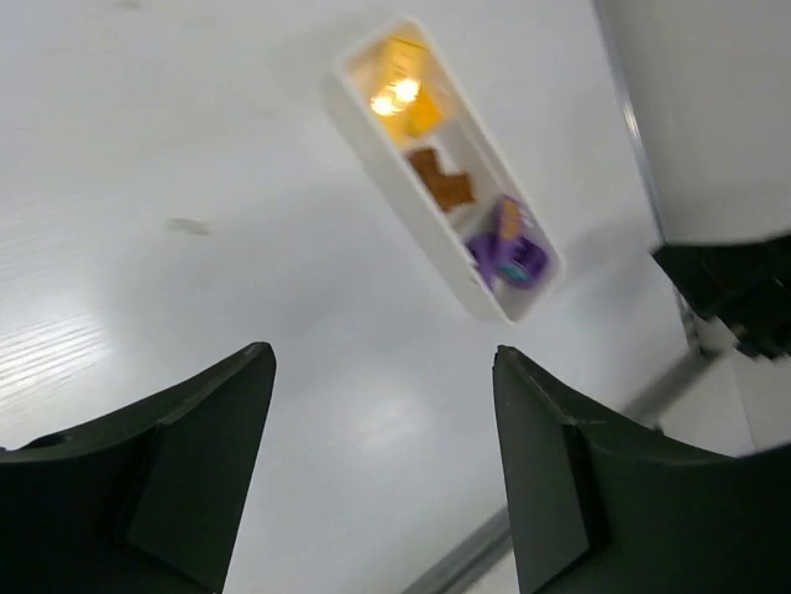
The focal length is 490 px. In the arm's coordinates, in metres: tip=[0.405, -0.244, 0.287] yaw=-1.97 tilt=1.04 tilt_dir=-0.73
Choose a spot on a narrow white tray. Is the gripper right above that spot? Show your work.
Narrow white tray: at (465, 147)
Spot straight below the gripper: (224, 341)
Error right in the picture ≈ 0.210 m
Error up in the picture ≈ 0.185 m
Picture right, in the arm's axes = (cos(yaw), sin(yaw)) = (cos(-1.97), sin(-1.97)) = (-0.389, -0.921)
Picture up, in the arm's axes = (-sin(yaw), cos(yaw)) = (0.921, -0.389)
Move = error right × picture right + error up × picture up = 0.210 × (-0.389, -0.921) + 0.185 × (0.921, -0.389) = (0.089, -0.265) m
New position = tip + move = (0.405, -0.244) + (0.089, -0.265) = (0.494, -0.509) m
Distance to move = √(0.089² + (-0.265)²) = 0.280 m
Lined up (within 0.02 m)? 0.280 ≥ 0.02, so no
